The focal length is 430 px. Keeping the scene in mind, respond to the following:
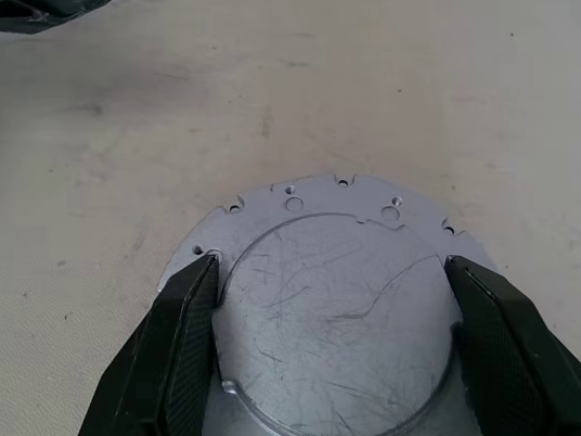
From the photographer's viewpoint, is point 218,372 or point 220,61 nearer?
point 218,372

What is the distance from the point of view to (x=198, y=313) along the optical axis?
0.284 ft

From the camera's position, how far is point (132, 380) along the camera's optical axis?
68mm

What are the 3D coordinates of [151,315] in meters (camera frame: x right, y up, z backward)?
(-0.026, -0.018, -0.080)

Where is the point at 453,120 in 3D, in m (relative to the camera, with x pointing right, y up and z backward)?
(0.061, 0.036, -0.158)

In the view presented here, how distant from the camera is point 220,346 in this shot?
0.093 metres

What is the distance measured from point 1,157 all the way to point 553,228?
0.189 meters

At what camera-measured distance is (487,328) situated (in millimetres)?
83

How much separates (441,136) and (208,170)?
84 millimetres

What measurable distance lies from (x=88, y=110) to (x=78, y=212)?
45mm

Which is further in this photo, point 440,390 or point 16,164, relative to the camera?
point 16,164

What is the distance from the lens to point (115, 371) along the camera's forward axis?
7.0 centimetres

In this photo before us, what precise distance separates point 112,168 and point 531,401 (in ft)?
0.447

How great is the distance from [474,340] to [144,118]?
13.2cm

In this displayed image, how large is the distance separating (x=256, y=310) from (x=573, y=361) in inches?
2.36

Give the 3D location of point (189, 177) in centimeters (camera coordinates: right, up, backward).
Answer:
(-3.5, 1.4, -14.6)

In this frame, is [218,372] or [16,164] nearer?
[218,372]

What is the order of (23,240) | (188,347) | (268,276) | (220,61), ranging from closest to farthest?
(188,347)
(268,276)
(23,240)
(220,61)

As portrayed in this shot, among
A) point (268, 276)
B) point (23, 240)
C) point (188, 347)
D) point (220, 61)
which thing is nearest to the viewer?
point (188, 347)

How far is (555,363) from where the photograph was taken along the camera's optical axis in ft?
0.227

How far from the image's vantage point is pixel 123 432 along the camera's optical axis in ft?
0.198

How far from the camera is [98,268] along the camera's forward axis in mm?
129

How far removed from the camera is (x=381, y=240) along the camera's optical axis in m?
0.105
